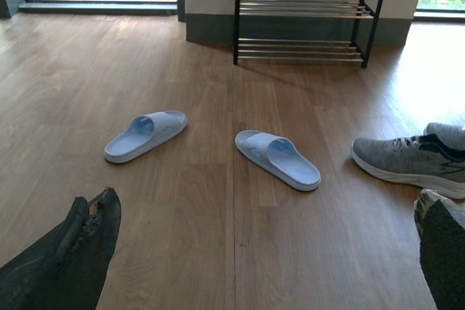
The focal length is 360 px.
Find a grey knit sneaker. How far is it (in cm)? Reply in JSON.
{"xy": [419, 160], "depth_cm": 80.6}
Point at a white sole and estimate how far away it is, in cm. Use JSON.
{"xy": [451, 189], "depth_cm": 79.0}
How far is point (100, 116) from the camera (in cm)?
104.4
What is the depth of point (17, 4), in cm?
188.0
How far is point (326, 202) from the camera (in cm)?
78.0
